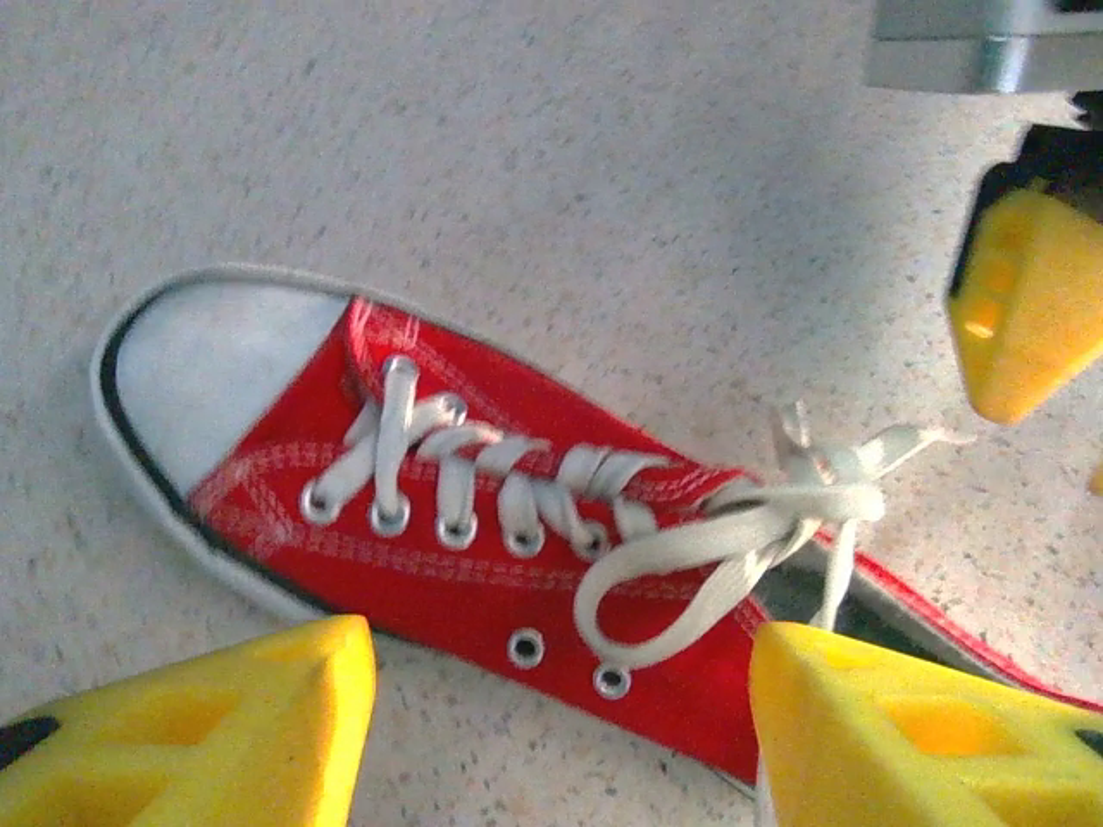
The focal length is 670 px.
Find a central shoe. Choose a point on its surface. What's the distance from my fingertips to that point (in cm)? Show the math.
Where the fingertips would meet: at (560, 659), depth: about 9.3 cm
Central shoe: at (342, 452), depth: about 15.9 cm
Ahead = object depth - fingertip depth = 15.9 - 9.3 = 6.6 cm
Right of the fingertips: about -5.1 cm
Down from the fingertips: about -2.5 cm
Total distance = sqrt(ahead^2 + right^2 + down^2) = sqrt(6.6^2 + (-5.1)^2 + (-2.5)^2) = 8.7 cm
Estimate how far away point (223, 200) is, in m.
0.240
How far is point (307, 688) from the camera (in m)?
0.073
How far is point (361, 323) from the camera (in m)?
0.179
